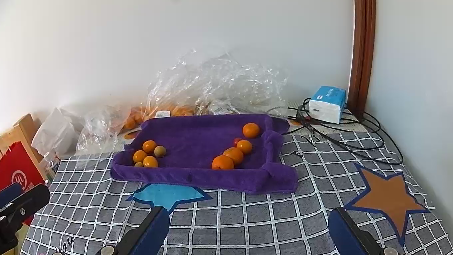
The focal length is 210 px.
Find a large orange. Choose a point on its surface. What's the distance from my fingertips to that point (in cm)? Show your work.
Where the fingertips would meet: at (250, 208), depth: about 12.9 cm
Large orange: at (221, 163), depth: about 37.4 cm
Forward = object depth - fingertip depth = 37.4 - 12.9 = 24.5 cm
Right of the fingertips: about -5.1 cm
Down from the fingertips: about -1.6 cm
Total distance = sqrt(forward^2 + right^2 + down^2) = sqrt(24.5^2 + (-5.1)^2 + (-1.6)^2) = 25.1 cm
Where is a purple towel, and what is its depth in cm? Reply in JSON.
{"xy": [194, 140], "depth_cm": 48.9}
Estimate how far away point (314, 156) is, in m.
0.419
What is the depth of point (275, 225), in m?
0.303
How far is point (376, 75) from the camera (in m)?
0.529
